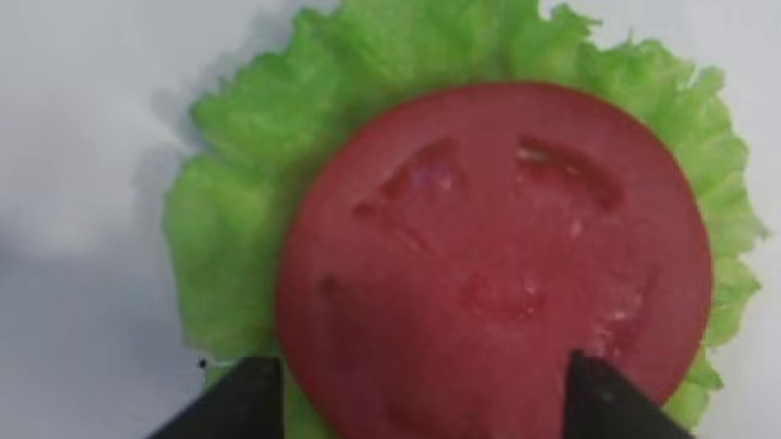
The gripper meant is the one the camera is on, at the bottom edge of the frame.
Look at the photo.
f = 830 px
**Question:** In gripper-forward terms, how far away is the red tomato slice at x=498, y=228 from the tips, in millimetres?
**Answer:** 42 millimetres

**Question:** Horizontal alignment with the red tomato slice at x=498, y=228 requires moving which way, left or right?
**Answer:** Right

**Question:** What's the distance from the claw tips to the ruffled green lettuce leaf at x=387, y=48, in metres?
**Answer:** 0.078 metres

